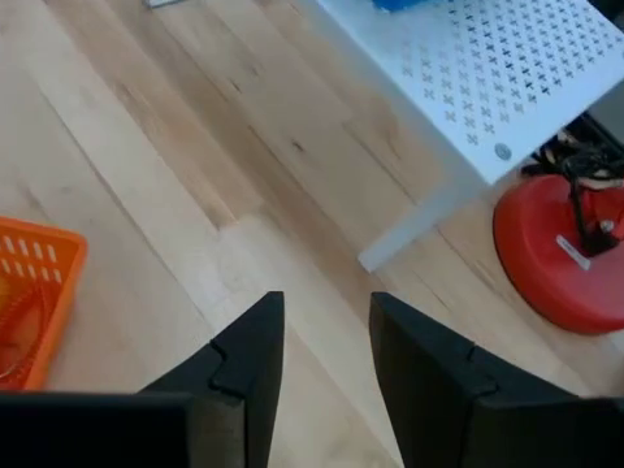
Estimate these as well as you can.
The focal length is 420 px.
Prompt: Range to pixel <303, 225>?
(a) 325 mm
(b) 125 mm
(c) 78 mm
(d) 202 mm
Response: (a) 325 mm

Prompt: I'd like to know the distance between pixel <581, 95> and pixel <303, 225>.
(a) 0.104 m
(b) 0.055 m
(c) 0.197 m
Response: (c) 0.197 m

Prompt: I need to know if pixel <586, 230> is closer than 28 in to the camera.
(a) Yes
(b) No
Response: (a) Yes

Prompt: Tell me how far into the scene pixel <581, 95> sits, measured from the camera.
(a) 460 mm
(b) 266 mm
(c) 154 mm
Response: (b) 266 mm

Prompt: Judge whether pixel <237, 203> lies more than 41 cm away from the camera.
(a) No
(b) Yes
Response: (a) No

